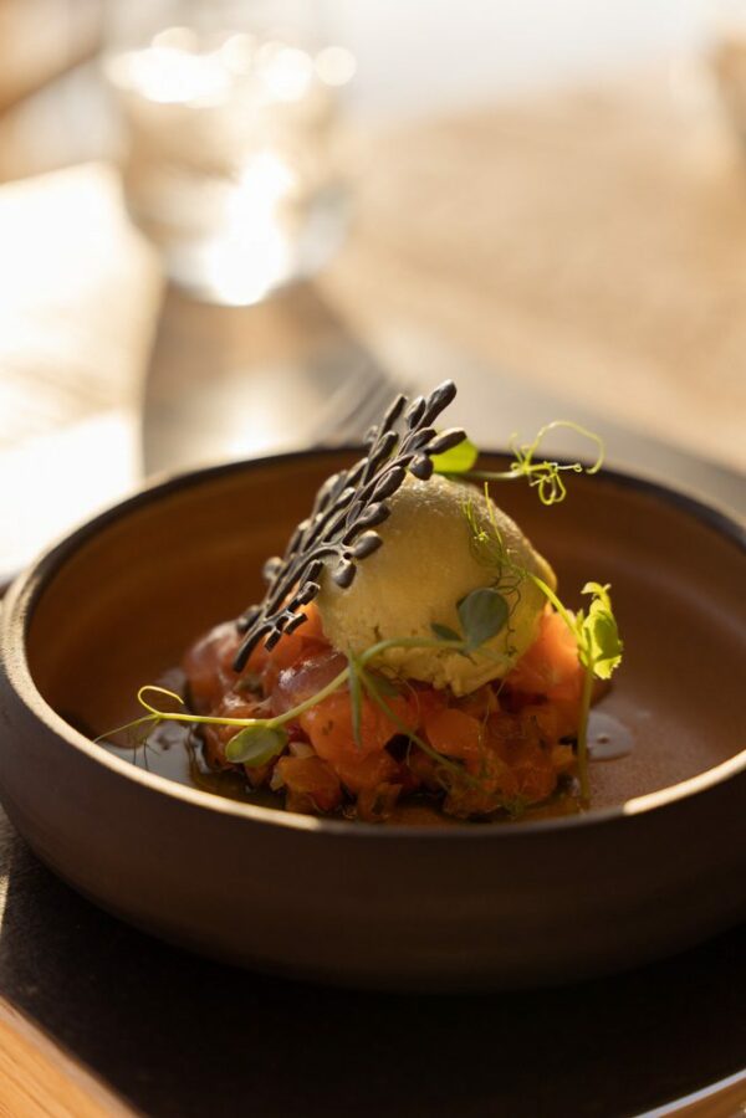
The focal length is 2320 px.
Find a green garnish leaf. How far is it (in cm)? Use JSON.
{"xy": [599, 634], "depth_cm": 49.8}
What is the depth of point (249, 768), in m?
0.49
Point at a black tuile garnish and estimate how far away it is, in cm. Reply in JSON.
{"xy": [348, 517], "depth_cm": 48.9}
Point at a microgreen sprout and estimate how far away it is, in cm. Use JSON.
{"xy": [525, 463], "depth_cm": 51.9}
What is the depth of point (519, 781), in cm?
48.8
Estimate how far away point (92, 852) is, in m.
0.44
